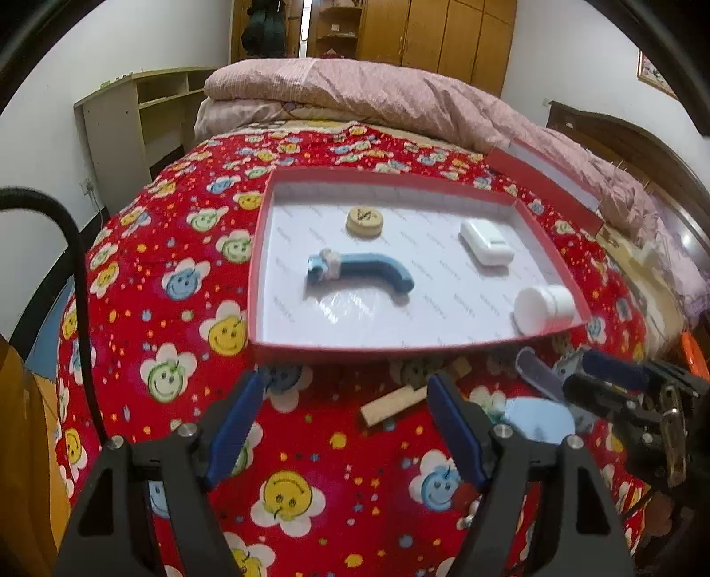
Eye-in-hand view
the round wooden game disc camera depth ... 22 centimetres
the round wooden game disc physical width ... 3 centimetres
measured distance the red patterned bedspread at <168, 265> to the round wooden game disc at <366, 221> ... 17 centimetres
